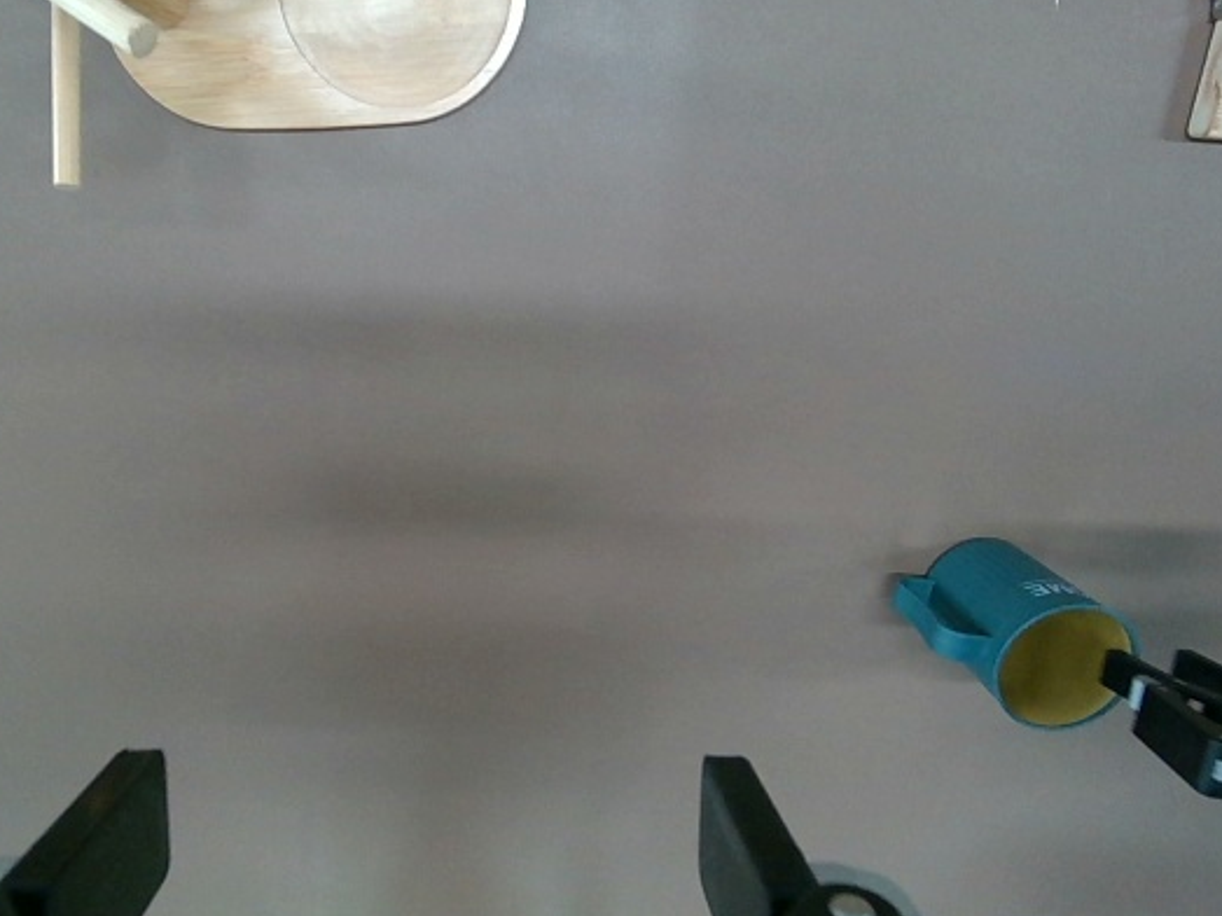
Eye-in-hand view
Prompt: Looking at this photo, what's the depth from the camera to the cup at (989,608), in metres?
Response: Approx. 0.515 metres

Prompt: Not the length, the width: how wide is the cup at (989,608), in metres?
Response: Approx. 0.076 metres

